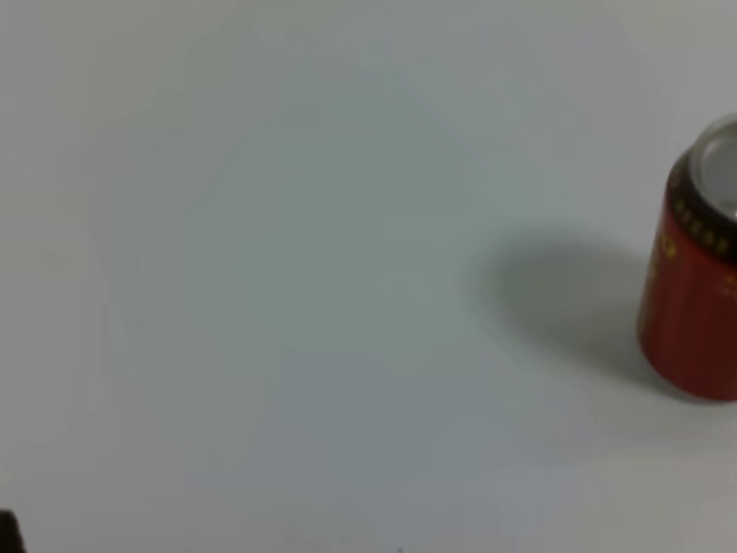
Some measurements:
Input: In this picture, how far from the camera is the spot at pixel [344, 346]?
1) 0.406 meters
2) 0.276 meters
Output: 1) 0.406 meters
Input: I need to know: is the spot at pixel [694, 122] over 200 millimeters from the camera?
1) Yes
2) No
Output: 1) Yes
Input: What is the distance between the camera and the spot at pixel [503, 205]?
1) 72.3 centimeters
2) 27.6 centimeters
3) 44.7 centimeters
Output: 3) 44.7 centimeters
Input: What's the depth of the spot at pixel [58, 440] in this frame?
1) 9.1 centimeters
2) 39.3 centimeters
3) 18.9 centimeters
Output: 2) 39.3 centimeters
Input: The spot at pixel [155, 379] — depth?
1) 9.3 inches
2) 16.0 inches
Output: 2) 16.0 inches
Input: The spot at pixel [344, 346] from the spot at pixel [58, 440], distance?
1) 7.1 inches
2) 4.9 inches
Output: 2) 4.9 inches
